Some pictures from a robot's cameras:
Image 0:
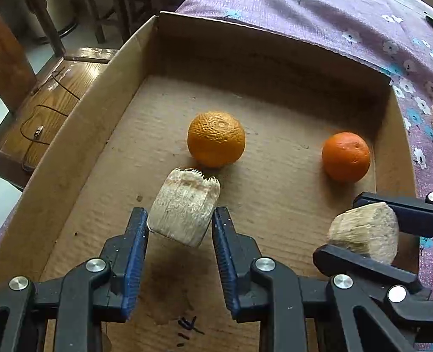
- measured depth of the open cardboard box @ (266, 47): 0.180 meters
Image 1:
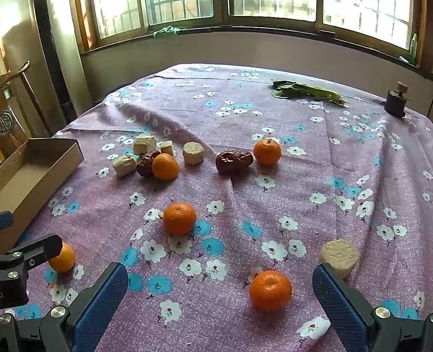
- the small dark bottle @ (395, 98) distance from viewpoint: 0.407 meters
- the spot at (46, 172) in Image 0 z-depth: 0.115 meters
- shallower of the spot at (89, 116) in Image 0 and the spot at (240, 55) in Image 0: the spot at (89, 116) in Image 0
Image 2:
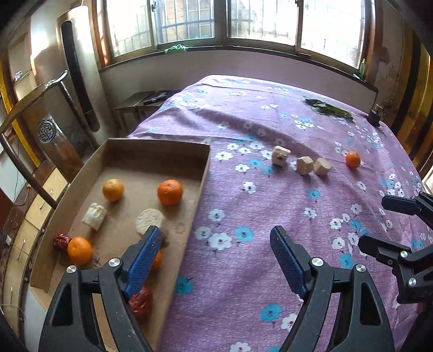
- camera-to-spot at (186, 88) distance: 0.501 meters
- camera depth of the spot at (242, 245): 0.184 meters
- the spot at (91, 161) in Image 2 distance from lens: 0.225 meters
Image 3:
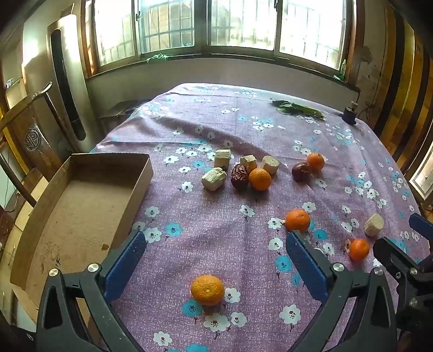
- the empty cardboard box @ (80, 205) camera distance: 0.206 meters
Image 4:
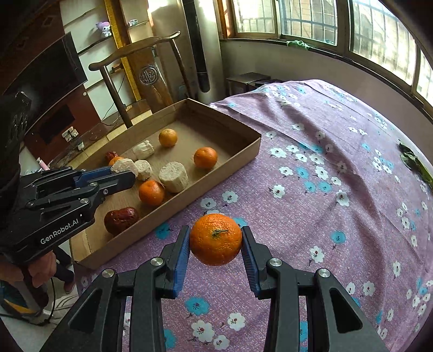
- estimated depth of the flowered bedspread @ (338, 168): 0.214 meters
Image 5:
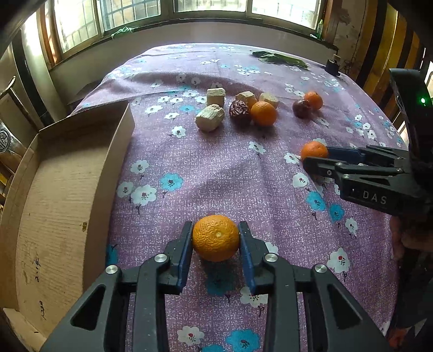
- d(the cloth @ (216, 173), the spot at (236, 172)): 0.020 meters
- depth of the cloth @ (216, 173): 0.162 meters
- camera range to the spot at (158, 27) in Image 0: 0.177 meters
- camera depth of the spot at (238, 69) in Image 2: 1.060 meters
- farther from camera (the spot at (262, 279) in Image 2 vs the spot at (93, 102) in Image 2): the spot at (93, 102) in Image 2
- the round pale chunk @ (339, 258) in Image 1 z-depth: 0.156 meters
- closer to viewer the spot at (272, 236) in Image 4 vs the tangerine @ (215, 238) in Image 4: the tangerine @ (215, 238) in Image 4
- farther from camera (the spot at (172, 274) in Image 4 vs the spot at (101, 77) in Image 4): the spot at (101, 77) in Image 4
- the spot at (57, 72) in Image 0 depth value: 0.542 meters
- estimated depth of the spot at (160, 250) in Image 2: 0.173 meters
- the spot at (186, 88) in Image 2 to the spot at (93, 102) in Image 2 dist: 1.426 meters
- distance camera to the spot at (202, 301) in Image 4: 0.142 meters
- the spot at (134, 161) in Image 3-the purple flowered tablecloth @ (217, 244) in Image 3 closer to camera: the purple flowered tablecloth @ (217, 244) in Image 3
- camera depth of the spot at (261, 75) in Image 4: 1.311 meters
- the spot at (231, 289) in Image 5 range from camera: 0.109 meters
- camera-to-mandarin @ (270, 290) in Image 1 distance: 0.146 meters
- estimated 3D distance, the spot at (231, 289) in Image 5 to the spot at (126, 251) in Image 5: 0.092 meters
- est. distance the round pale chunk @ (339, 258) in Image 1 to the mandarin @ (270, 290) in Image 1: 0.066 meters
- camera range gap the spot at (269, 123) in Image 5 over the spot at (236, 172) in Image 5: 0.028 meters
